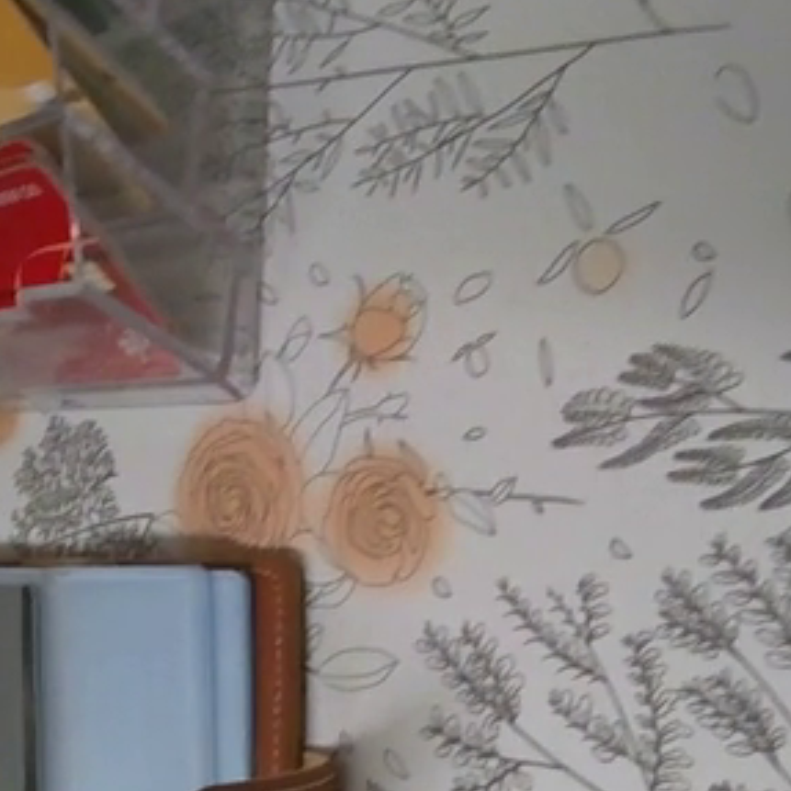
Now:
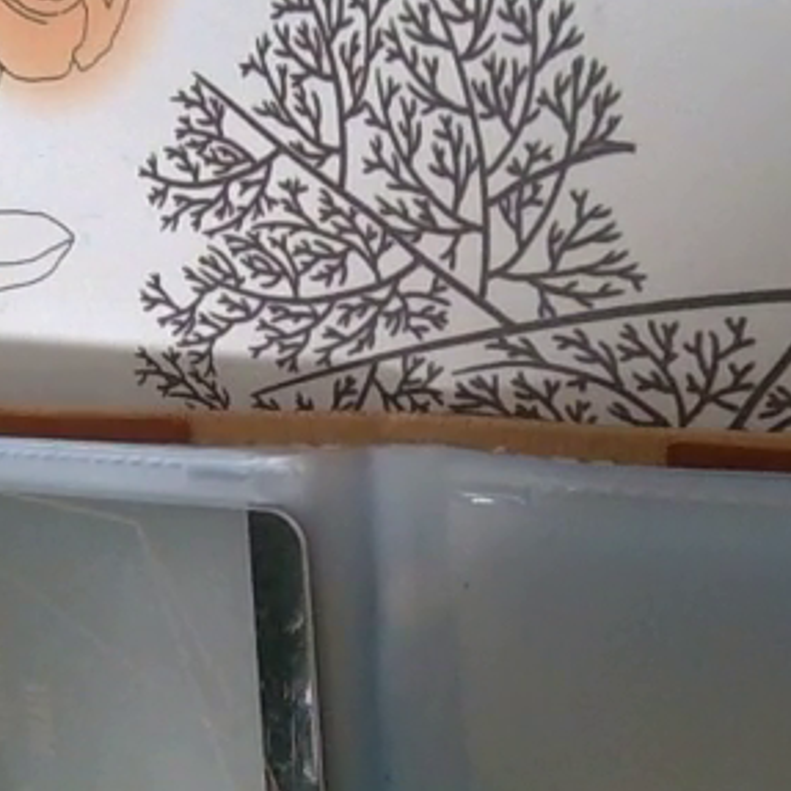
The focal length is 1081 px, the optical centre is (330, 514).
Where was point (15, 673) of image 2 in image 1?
out of view
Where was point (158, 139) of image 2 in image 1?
[20, 468]
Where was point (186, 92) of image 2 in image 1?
[27, 455]
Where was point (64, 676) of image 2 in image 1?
out of view
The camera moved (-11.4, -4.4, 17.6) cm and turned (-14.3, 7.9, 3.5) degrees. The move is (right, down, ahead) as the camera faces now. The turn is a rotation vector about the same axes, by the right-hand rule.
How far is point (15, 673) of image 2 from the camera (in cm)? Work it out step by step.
Match in image 1: out of view, so can't triangulate
Depth by eye ≈ 10.9 cm
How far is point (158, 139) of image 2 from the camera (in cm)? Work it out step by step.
Match in image 1: (20, 468)
Lens distortion: small
Without the rotation = (20, 468) rotated by (14.3, -7.9, -3.5) degrees = (-178, 205)
Shift in x = -178 - 158 = -336 px
Pixels from centre = -178 - 330 = -508 px
Depth = (focal length · move right - pixels from centre · move ahead) / shift = (1081 · (-11.4) - (-508) · 17.6) / (-336) = (-12323.4 - (-8940.8)) / (-336) = -3382.6 / (-336) = 10.1 cm
